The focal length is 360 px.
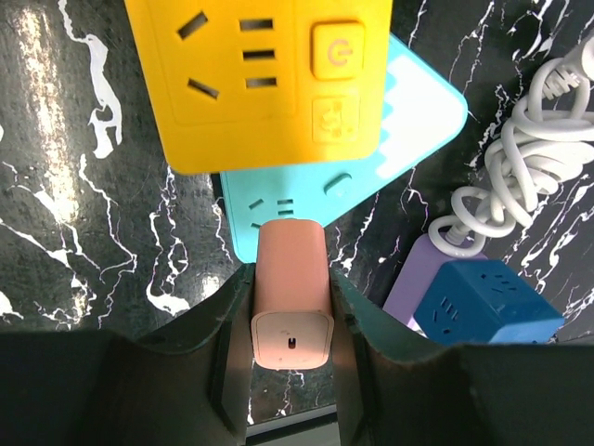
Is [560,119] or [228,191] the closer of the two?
[228,191]

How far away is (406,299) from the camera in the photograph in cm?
28.6

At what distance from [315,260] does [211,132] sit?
5.7 cm

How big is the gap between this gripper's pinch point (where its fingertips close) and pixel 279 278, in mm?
28

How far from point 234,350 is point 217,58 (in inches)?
2.89

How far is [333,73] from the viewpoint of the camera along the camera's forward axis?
0.286 feet

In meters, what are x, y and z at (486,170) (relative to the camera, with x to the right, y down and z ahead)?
(0.141, -0.042, 0.269)

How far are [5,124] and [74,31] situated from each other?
0.162ft

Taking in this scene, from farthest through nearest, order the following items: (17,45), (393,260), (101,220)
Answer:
(393,260), (101,220), (17,45)

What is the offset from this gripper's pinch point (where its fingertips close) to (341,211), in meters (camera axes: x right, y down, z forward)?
(0.024, -0.027, 0.037)

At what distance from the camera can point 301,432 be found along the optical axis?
399 millimetres

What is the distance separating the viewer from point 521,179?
0.22 m

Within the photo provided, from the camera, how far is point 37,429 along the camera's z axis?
3.0cm

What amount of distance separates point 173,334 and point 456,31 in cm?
21.2

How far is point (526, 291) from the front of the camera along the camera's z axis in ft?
0.80

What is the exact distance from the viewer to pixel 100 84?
0.501 feet

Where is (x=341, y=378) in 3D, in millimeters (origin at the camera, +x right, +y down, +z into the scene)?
(14, 49, 116)

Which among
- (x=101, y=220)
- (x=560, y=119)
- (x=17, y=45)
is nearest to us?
(x=17, y=45)

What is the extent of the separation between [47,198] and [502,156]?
0.27 metres

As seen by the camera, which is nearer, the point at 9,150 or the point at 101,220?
the point at 9,150

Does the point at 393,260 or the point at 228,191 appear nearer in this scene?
the point at 228,191

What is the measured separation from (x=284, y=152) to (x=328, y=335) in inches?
2.49

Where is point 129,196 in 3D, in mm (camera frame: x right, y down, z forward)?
(-86, -15, 184)

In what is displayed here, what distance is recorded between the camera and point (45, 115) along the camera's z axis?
0.15 metres

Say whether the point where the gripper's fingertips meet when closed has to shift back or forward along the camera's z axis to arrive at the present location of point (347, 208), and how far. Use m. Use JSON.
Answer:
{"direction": "forward", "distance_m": 0.037}

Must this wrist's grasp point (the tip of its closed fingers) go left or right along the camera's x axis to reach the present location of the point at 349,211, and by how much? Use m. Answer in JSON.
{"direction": "right", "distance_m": 0.036}

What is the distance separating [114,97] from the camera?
6.19 inches
